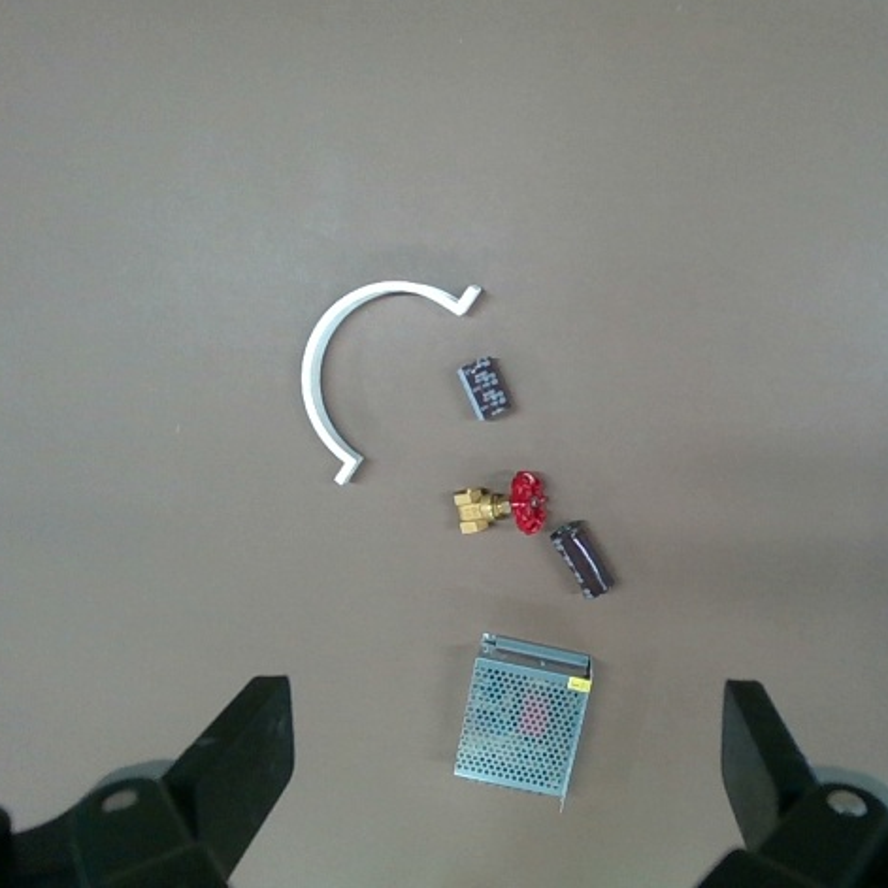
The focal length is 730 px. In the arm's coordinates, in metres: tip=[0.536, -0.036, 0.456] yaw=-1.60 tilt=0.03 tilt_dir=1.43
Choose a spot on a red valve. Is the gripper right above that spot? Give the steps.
Red valve: pixel (528, 500)
Spot straight below the gripper: (556, 470)
Error right in the picture ≈ -0.021 m
Error up in the picture ≈ -0.019 m
Picture right, in the arm's axes = (cos(yaw), sin(yaw)) = (cos(-1.60), sin(-1.60)) = (-0.029, -1.000)
Picture up, in the arm's axes = (-sin(yaw), cos(yaw)) = (1.000, -0.029)
Move = error right × picture right + error up × picture up = -0.021 × (-0.029, -1.000) + (-0.019) × (1.000, -0.029) = (-0.018, 0.022) m
Goal = tip + move = (0.536, -0.036) + (-0.018, 0.022) = (0.518, -0.014) m
Length of the move = √((-0.018)² + 0.022²) = 0.028 m
Lined up (within 0.02 m)? 0.028 ≥ 0.02, so no
